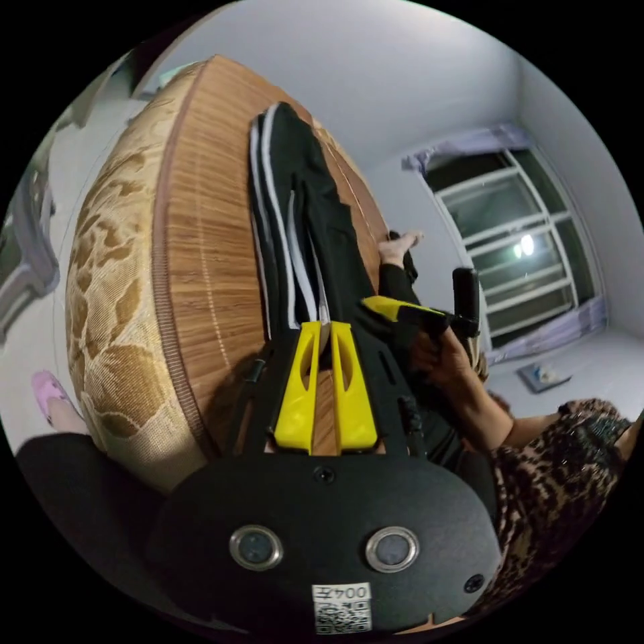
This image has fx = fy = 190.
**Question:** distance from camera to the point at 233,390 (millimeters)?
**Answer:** 169mm.

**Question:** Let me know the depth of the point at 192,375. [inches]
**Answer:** 5.5in.

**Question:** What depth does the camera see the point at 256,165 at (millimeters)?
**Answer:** 267mm.

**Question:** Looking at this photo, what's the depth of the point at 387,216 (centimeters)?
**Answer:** 234.1cm.

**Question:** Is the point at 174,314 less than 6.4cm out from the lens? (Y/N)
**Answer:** N.

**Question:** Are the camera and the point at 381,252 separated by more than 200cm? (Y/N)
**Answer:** N.

